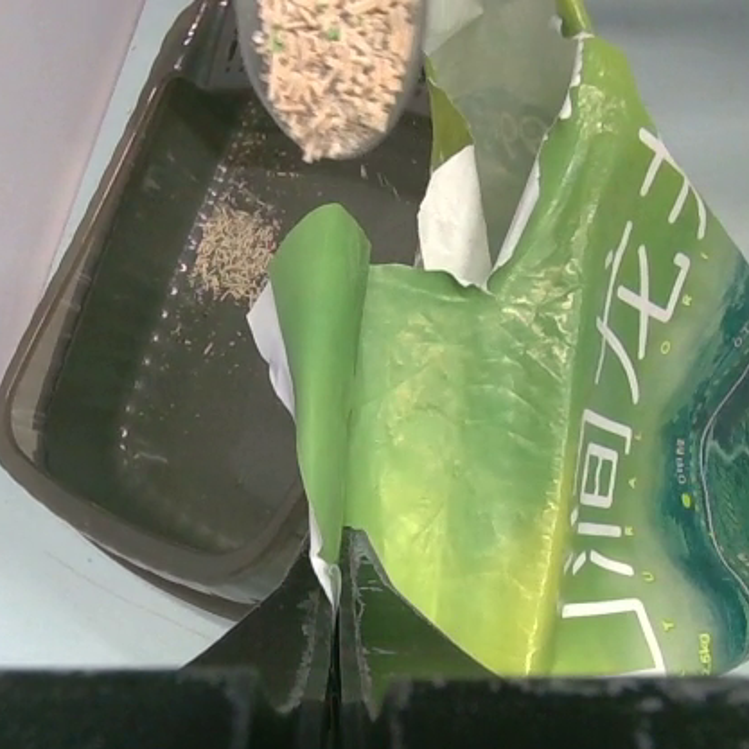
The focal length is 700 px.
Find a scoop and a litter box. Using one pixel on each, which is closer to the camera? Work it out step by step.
Scoop: pixel (333, 67), depth ≈ 17.5 cm
Litter box: pixel (142, 421), depth ≈ 49.2 cm
Compare the depths: 17.5 < 49.2
Answer: scoop
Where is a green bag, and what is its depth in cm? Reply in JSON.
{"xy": [537, 408], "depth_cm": 17.1}
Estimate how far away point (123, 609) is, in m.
0.479
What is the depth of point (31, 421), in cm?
42.0
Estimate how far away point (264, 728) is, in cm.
4.2
